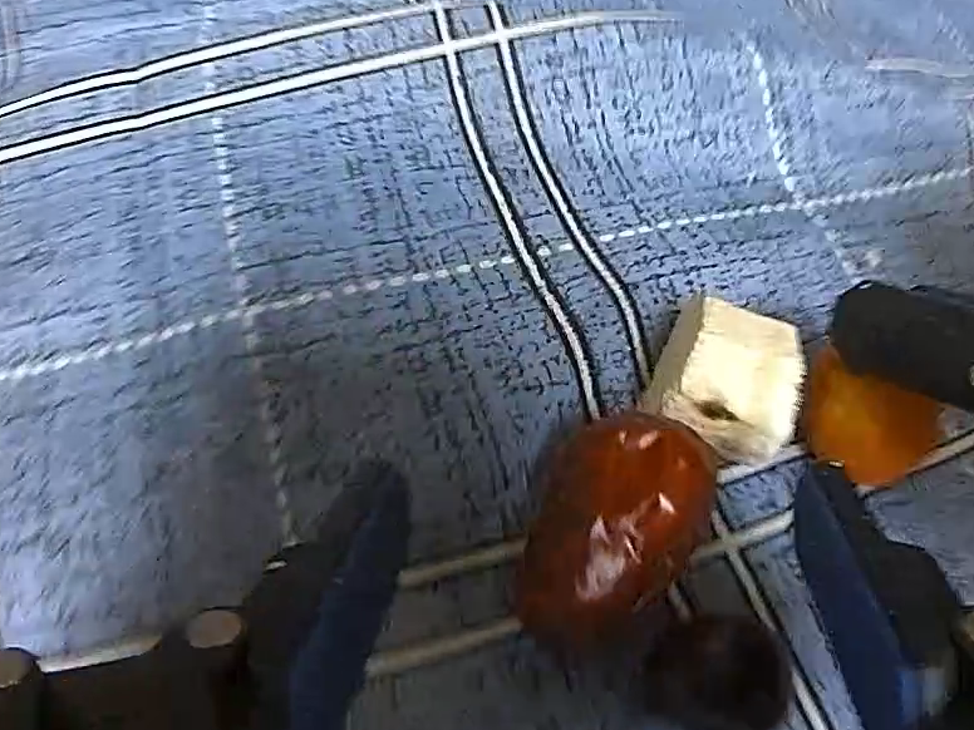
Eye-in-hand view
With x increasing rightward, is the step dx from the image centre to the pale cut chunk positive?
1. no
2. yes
2. yes
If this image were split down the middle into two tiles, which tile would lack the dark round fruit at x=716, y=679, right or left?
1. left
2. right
1. left
